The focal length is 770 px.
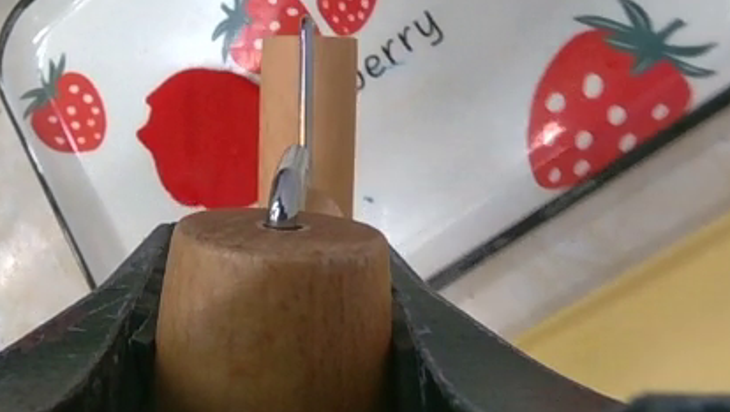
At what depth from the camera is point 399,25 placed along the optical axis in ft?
1.188

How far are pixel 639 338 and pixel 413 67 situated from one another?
152mm

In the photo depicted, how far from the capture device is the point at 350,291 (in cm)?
9.6

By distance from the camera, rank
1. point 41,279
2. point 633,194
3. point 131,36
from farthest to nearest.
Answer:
point 41,279
point 131,36
point 633,194

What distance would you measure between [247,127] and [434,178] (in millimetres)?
101

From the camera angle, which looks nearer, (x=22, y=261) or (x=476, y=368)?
(x=476, y=368)

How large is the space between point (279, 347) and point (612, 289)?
270mm

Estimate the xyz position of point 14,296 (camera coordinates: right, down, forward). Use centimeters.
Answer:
(-21.2, 5.5, 44.9)

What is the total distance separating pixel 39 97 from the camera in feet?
1.443

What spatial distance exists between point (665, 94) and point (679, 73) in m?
0.010

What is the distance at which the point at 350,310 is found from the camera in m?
0.096

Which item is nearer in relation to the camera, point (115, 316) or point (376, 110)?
point (115, 316)

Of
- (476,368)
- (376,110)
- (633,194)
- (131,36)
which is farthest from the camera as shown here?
(131,36)

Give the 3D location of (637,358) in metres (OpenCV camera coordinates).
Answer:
(0.111, 0.061, 0.330)

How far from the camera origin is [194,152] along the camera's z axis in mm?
400

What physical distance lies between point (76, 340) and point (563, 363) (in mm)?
285

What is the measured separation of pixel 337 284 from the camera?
0.095m

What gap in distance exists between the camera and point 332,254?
0.097 m

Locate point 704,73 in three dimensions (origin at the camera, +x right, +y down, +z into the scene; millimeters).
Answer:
(138, -55, 320)

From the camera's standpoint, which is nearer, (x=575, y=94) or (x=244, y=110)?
(x=575, y=94)

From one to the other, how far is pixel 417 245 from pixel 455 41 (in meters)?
0.096

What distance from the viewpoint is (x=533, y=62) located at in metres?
0.341

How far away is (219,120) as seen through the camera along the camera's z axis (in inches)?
15.53
